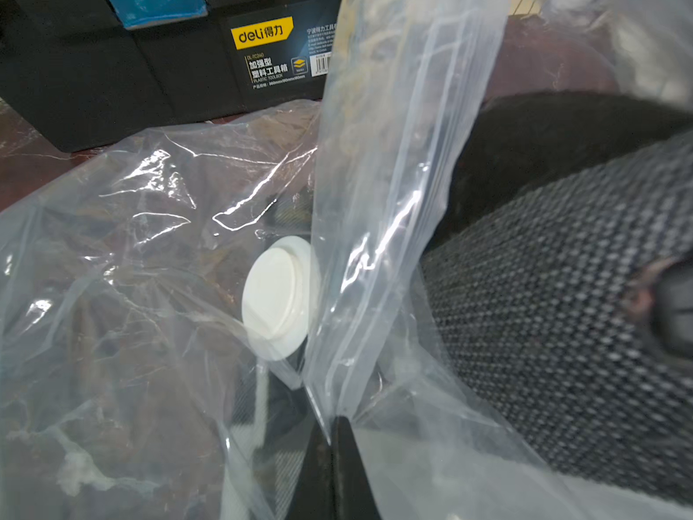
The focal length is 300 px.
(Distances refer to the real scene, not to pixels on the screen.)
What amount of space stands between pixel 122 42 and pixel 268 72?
0.393 ft

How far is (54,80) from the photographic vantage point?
9.24 inches

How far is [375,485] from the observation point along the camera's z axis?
0.499 feet

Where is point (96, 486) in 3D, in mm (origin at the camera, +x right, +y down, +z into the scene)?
(-155, 131, 174)

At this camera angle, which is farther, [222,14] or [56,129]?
[56,129]

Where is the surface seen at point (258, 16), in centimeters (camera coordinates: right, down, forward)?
(-7.5, -19.1, 24.4)

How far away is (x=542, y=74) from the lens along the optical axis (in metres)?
0.35

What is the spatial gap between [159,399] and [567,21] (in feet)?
1.95

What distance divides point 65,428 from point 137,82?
265 mm

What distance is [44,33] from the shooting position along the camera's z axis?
207 mm

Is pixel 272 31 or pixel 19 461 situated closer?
pixel 19 461

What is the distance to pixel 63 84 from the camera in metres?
0.24

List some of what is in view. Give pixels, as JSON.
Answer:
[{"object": "blanket", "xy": [550, 294]}]

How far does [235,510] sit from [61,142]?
35.4cm

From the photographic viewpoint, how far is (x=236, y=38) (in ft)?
0.83

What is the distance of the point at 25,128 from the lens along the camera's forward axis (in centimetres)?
31.3

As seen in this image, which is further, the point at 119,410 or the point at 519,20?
the point at 519,20

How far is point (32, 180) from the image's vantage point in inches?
11.12
